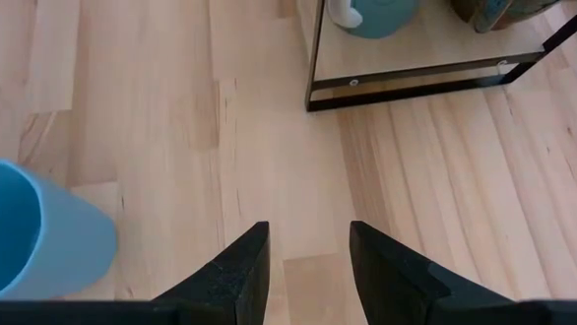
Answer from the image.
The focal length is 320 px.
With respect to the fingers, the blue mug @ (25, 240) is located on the left.
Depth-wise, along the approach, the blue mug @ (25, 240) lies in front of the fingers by 125 mm.
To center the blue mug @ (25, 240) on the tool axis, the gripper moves 220 mm to the left and 80 mm down.
